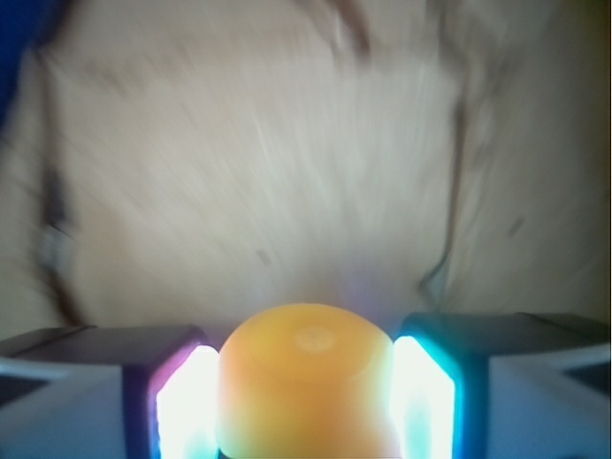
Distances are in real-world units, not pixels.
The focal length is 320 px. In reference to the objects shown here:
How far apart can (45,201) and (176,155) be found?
0.128 feet

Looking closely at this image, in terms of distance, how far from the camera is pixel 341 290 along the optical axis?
7.8 centimetres

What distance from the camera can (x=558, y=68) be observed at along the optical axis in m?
0.07

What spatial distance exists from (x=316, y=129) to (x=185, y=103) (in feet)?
0.11

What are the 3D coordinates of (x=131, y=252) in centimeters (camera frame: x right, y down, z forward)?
(-4.2, 0.5, 8.2)

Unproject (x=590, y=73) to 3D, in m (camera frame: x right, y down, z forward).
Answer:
(0.077, -0.041, 0.070)

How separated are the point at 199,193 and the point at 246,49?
0.127 feet

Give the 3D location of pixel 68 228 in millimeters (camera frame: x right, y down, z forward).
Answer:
(-61, -2, 83)

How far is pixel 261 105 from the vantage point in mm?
79

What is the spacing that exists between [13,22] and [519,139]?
13.3 cm

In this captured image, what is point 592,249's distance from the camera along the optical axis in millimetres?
72

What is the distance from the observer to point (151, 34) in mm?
80

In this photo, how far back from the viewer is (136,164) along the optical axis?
8.1cm

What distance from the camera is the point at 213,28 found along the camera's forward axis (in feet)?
0.26

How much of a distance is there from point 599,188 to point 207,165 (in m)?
0.10

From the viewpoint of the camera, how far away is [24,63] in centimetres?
7.9

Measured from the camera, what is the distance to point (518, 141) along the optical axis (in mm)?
73
